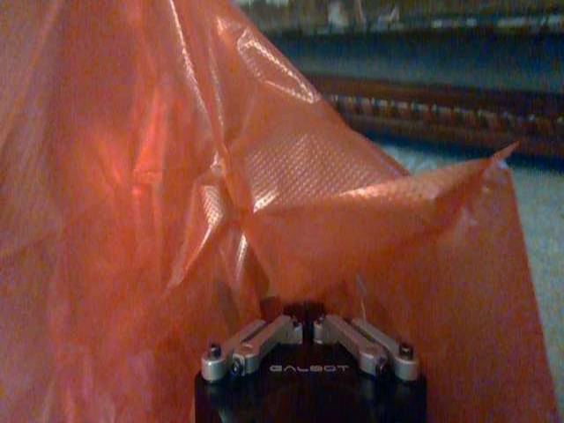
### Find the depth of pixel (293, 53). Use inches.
about 25.2 inches

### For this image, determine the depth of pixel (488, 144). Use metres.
about 0.541 metres

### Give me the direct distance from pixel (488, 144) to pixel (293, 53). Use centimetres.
about 41.8 centimetres

